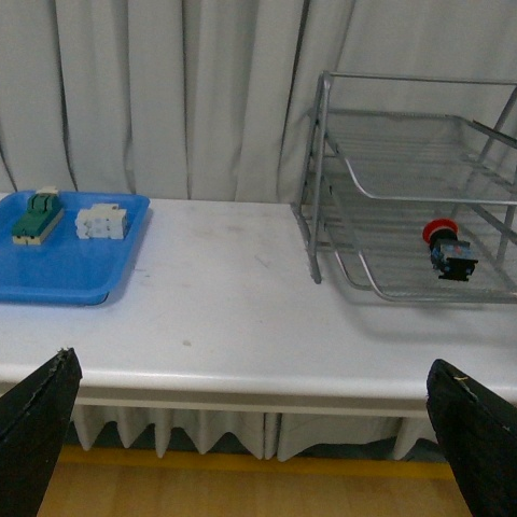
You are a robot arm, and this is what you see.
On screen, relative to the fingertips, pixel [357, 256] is higher.
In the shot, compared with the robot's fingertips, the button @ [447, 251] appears higher.
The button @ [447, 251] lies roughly 43.3 centimeters from the fingertips.
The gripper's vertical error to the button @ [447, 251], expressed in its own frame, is 14.6 centimeters down.
